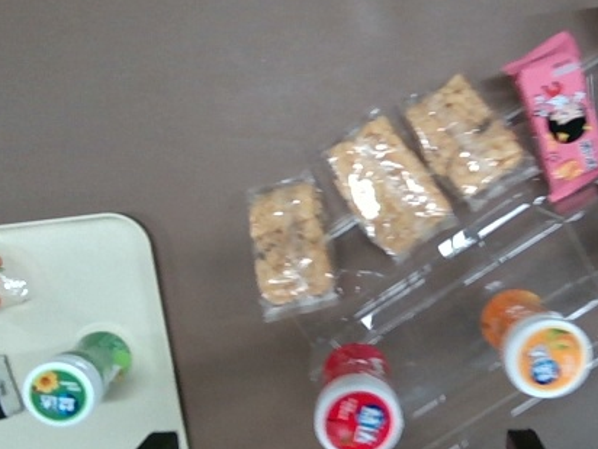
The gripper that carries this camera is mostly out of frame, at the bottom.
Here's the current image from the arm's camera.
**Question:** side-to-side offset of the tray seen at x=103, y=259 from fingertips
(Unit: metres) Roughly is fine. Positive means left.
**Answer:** 0.24

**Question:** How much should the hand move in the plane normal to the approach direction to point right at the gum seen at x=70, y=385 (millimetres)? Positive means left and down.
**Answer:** 236, 93

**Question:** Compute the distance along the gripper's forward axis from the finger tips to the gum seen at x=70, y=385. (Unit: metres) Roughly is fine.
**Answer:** 0.27

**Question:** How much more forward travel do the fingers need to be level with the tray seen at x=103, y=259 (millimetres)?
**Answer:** 347

